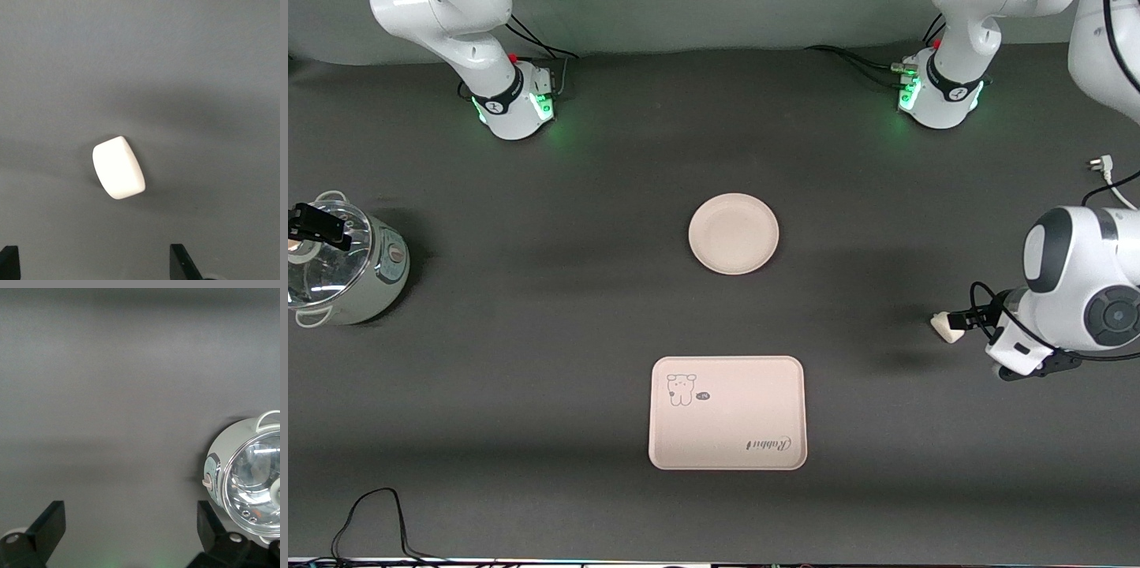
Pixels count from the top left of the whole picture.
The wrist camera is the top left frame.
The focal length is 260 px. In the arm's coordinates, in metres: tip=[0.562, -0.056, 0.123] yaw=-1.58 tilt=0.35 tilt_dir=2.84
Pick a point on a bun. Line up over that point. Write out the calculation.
Bun: pixel (117, 168)
Where the gripper would land: (111, 185)
Offset right in the image ≈ 0.006 m
Offset up in the image ≈ 0.016 m
Image right, in the arm's axes = (cos(yaw), sin(yaw)) = (cos(-1.58), sin(-1.58)) = (-0.009, -1.000)
Image up, in the arm's axes = (-sin(yaw), cos(yaw)) = (1.000, -0.009)
Move = offset right * image right + offset up * image up = 0.006 * (-0.009, -1.000) + 0.016 * (1.000, -0.009) = (0.016, -0.006) m
Target = tip + move = (0.562, -0.056) + (0.016, -0.006) = (0.578, -0.062) m
Length of the move = sqrt(0.016^2 + (-0.006)^2) = 0.017 m
Already lined up (within 0.02 m)? 0.017 < 0.02, so yes
